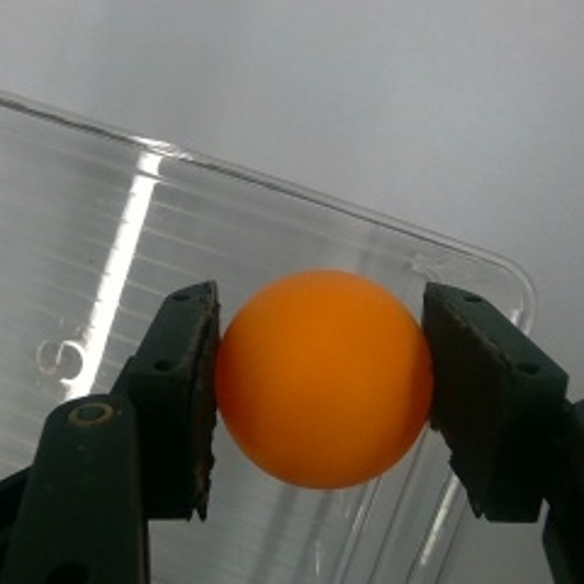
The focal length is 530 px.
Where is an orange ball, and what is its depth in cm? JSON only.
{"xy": [322, 380], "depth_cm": 7.7}
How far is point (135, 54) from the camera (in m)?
0.196
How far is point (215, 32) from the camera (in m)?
0.193
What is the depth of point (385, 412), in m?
0.077
